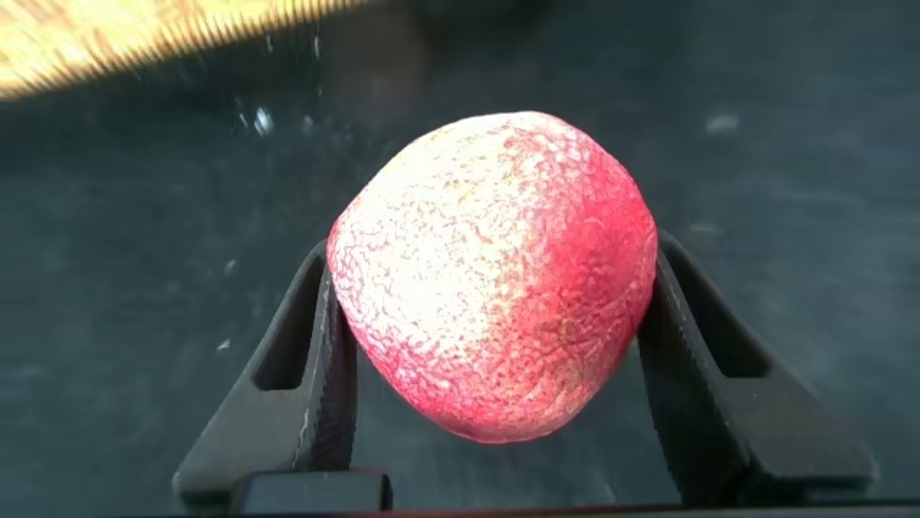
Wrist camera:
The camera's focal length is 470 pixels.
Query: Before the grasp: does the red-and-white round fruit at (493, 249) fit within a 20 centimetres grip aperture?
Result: Yep.
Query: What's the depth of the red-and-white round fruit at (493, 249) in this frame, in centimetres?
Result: 8.3 centimetres.
